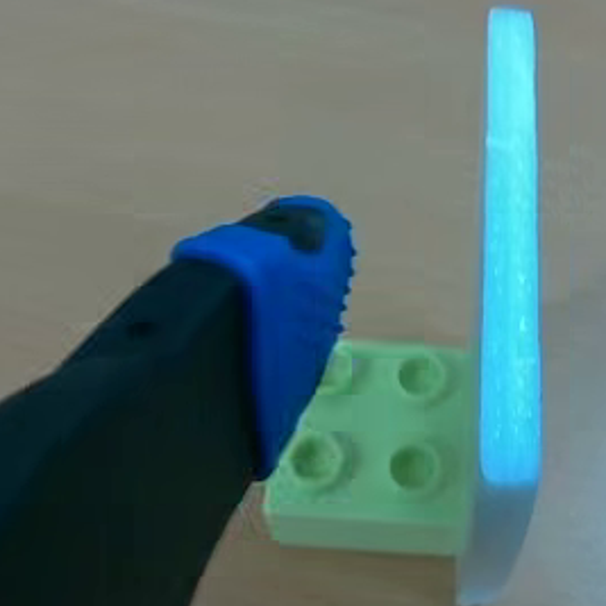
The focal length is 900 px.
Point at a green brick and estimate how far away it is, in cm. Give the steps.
Pixel: (375, 470)
Edge pixels: (364, 550), (380, 344)
Apparent span = sqrt((380 - 364)^2 + (550 - 344)^2) = 207 px
True span: about 3.5 cm
Distance = focal length * true span / apparent span = 900 * 3.5 / 207 = 15.2 cm
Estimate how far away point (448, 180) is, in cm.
20.8
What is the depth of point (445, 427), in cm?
14.9
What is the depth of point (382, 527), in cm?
14.4
